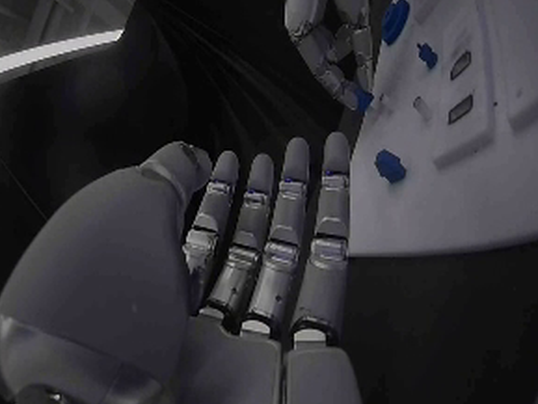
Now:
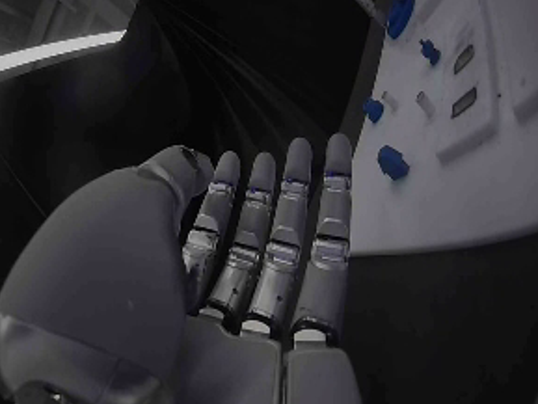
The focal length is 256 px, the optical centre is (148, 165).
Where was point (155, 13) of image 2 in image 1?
[152, 12]
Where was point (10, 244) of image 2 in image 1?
[11, 248]
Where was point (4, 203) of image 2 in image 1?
[5, 207]
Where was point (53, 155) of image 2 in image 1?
[52, 157]
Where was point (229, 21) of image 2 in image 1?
[227, 19]
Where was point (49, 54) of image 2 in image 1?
[47, 55]
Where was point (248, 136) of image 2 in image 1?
[247, 135]
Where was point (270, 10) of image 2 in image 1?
[268, 7]
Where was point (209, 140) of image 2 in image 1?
[208, 140]
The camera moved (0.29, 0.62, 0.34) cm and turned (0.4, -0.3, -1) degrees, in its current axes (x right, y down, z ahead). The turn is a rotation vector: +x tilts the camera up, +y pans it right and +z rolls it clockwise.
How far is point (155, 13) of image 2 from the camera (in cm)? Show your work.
In image 1: (152, 12)
Lens distortion: too large to triangulate
Depth by eye ≈ 138.6 cm
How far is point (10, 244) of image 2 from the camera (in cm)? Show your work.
In image 1: (11, 248)
Lens distortion: too large to triangulate
Depth by eye ≈ 57.4 cm
